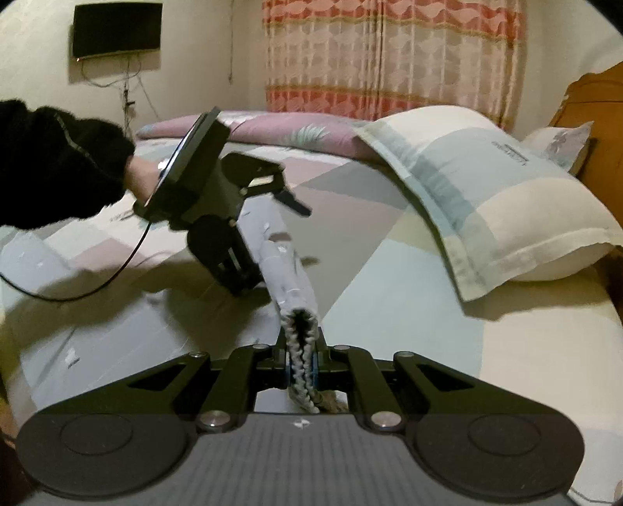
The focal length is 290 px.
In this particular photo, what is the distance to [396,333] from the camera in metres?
0.281

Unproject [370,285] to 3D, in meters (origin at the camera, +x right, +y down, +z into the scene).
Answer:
(0.080, 0.021, 0.345)

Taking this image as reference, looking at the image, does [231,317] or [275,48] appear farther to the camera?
[275,48]

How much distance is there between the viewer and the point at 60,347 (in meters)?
0.231

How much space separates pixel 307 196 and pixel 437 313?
14.26 inches

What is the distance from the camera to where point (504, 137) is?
16.98 inches

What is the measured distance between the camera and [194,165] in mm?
199

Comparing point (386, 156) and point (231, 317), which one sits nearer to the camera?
point (231, 317)

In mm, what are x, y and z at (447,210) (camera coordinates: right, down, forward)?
(222, -89, 406)

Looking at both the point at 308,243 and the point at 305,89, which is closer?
the point at 308,243

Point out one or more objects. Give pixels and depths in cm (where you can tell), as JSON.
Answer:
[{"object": "pink blanket", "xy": [292, 132], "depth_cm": 92.6}, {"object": "black sleeve", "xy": [51, 155]}, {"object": "garment", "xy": [284, 268]}, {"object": "bed sheet", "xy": [409, 331], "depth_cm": 28.3}, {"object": "curtain", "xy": [389, 58], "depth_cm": 180.5}, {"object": "matching pillow", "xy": [486, 202], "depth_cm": 33.2}]

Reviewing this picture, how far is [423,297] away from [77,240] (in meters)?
0.589

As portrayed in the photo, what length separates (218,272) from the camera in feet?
0.880

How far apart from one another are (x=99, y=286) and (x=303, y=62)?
2.605 m

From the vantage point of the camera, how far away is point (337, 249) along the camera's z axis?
410 millimetres

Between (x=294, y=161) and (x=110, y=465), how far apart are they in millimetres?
837

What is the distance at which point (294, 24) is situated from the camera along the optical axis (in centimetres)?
194.3

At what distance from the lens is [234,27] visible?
202.3 centimetres
